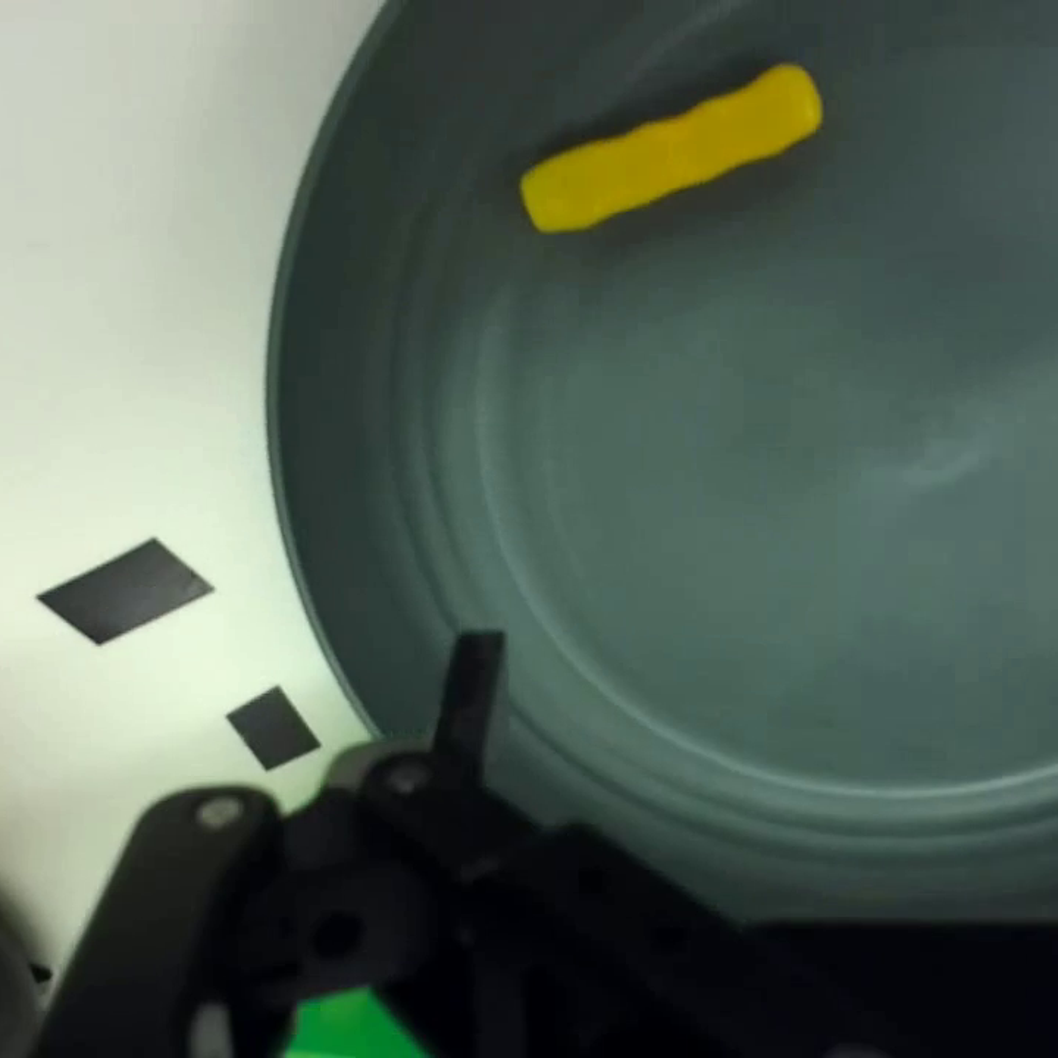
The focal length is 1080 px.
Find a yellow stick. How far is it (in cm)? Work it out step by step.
Pixel: (673, 147)
Edge pixels: (526, 209), (818, 93)
Apparent size = √((818 - 526)² + (209 - 93)²) = 314 px
Actual size ≈ 5.4 cm
Distance from the camera = focal length × actual size / apparent size = 1080 × 5.4 / 314 = 18.6 cm
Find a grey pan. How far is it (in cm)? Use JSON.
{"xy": [960, 366], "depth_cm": 21.5}
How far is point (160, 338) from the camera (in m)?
0.228
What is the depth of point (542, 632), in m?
0.248
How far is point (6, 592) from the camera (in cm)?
26.0
